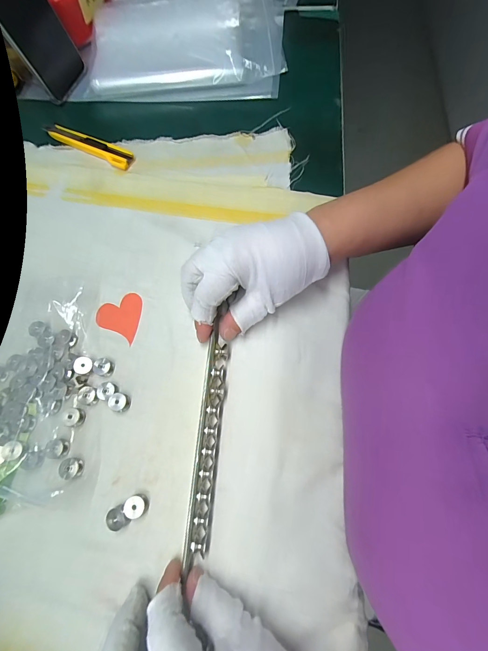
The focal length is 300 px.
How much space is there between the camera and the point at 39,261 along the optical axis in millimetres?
303

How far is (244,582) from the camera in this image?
204 mm

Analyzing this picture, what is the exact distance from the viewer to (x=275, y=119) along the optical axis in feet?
1.161

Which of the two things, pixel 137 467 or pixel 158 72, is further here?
pixel 158 72

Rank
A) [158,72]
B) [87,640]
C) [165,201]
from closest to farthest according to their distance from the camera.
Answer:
[87,640] → [165,201] → [158,72]

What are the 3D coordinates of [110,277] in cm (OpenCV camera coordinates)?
(-13.0, -4.6, 29.5)

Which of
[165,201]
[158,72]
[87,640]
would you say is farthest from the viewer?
[158,72]

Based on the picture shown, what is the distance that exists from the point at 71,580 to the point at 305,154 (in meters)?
0.434

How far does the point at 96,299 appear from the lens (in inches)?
11.33

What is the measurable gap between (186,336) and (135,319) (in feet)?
0.168

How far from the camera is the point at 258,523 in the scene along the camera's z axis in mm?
215

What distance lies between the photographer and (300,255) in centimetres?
22.7

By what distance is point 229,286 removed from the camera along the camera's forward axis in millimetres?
230

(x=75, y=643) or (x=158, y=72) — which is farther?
(x=158, y=72)

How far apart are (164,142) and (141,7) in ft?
0.774

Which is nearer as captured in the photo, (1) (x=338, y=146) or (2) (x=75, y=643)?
(2) (x=75, y=643)

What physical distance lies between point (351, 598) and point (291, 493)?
7.1cm

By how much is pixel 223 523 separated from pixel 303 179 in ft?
1.077

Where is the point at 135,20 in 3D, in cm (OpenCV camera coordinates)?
(-14.6, -40.8, 40.7)

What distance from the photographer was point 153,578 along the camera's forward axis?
8.21 inches

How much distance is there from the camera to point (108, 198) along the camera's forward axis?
330 millimetres

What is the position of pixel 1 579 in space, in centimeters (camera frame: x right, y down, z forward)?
(-16.8, 17.5, 21.0)

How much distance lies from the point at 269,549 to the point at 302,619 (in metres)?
0.042
